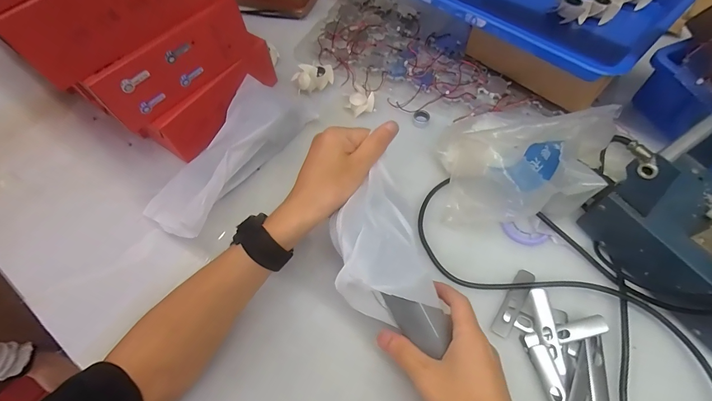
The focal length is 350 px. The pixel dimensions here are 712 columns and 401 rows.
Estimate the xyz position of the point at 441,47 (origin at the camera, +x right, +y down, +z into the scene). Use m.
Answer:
(0.131, -0.236, 0.536)

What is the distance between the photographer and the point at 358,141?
33.0cm

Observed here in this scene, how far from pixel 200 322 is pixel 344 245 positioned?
5.71 inches

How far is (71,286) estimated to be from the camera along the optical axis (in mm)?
395

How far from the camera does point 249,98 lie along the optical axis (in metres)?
0.454

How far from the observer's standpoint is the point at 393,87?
510mm

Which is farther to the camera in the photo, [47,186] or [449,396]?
[47,186]

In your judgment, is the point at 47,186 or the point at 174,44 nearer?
the point at 174,44

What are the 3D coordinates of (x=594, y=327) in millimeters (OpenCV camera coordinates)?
(231, 123, 338)

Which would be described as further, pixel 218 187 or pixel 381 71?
pixel 381 71

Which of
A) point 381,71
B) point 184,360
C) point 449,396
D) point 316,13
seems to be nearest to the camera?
point 449,396

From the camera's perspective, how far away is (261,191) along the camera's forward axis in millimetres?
457

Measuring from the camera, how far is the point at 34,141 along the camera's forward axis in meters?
0.492

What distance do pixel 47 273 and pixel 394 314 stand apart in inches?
15.64

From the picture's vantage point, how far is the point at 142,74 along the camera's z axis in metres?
0.369

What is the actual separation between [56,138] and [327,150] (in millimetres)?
435

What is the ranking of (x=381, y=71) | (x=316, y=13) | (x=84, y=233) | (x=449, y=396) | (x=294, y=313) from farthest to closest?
(x=316, y=13) → (x=381, y=71) → (x=84, y=233) → (x=294, y=313) → (x=449, y=396)

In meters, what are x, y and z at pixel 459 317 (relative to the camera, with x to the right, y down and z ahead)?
(0.085, 0.096, 0.288)

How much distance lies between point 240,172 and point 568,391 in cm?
40.8

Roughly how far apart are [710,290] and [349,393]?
33.7 centimetres

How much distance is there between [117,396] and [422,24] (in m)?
0.593

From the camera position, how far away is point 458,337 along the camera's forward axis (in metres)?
0.276

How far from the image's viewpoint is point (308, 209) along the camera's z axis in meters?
0.308
